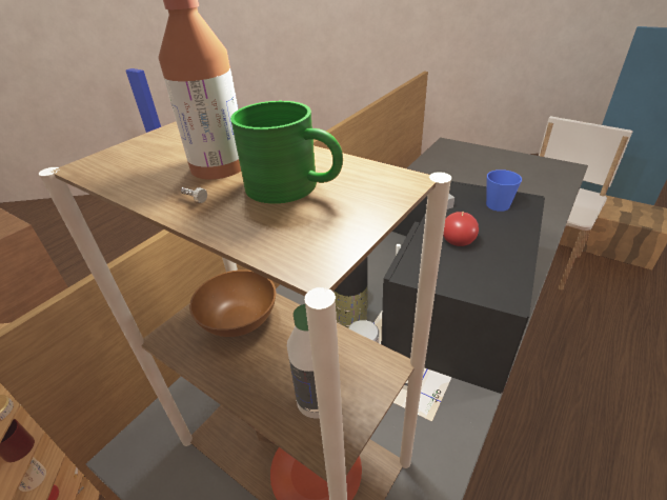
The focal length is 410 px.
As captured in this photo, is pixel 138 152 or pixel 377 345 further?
pixel 377 345

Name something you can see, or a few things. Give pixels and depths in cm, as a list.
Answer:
- bottle (199, 91): 39.4 cm
- bowl (233, 302): 72.8 cm
- cup (501, 193): 102.0 cm
- mug (281, 151): 37.1 cm

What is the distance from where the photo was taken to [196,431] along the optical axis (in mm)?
875

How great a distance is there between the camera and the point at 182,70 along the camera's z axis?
382 mm

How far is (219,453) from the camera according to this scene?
83.5 centimetres

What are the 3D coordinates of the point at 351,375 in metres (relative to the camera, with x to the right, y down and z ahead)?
(0.027, 0.184, 0.605)

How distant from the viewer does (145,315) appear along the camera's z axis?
973 millimetres

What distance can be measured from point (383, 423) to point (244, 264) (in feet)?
2.204

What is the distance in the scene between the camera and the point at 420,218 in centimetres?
132.3

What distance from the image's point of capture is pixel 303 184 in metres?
0.403

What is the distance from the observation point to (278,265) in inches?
12.87

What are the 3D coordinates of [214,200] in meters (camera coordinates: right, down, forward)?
(-0.120, -0.050, 0.414)

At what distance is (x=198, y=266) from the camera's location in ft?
3.504

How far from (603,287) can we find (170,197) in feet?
8.927

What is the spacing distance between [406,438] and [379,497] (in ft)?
0.423

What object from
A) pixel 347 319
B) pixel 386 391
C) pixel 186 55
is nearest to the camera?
pixel 186 55

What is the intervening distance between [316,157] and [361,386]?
327 millimetres

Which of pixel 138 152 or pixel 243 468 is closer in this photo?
pixel 138 152
